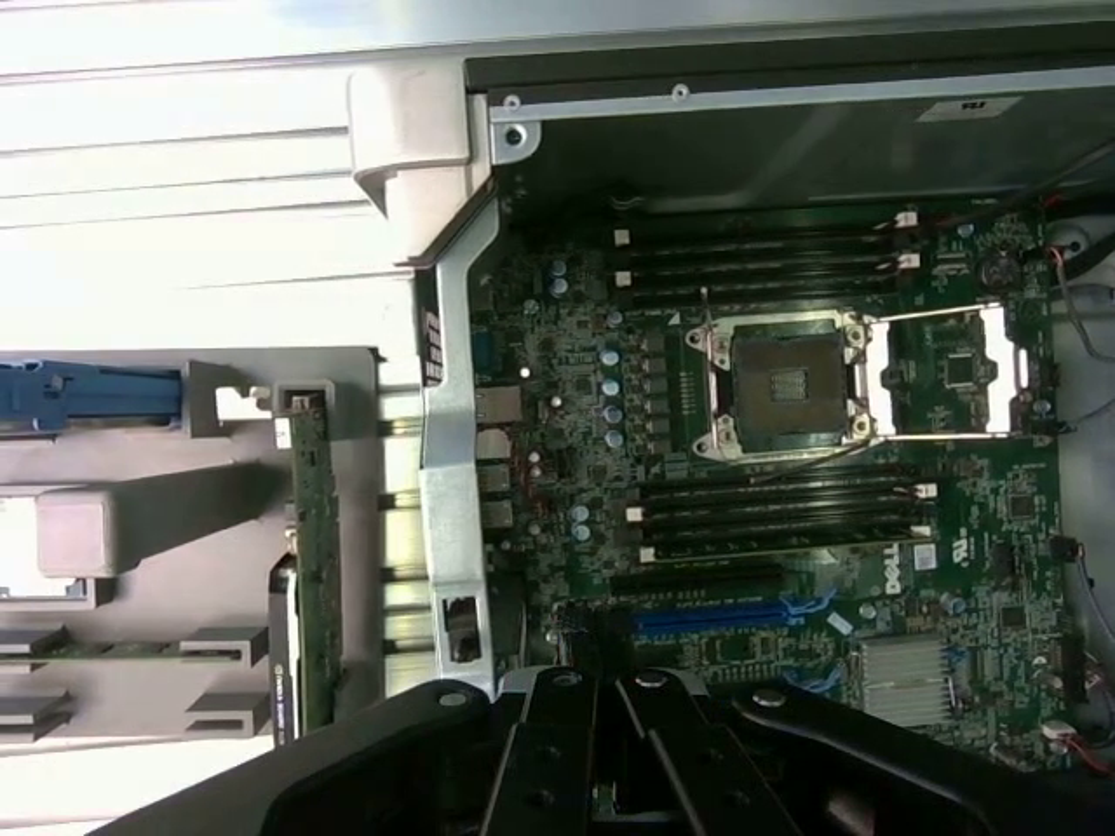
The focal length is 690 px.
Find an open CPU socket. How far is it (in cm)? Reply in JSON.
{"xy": [779, 385], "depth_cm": 35.0}
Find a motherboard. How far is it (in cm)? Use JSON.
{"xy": [577, 399], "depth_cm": 35.0}
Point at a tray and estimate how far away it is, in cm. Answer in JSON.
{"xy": [175, 504], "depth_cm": 27.1}
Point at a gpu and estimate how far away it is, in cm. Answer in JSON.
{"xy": [312, 559], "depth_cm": 30.4}
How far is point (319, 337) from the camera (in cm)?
36.8
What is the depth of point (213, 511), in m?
0.312
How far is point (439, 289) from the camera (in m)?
0.216
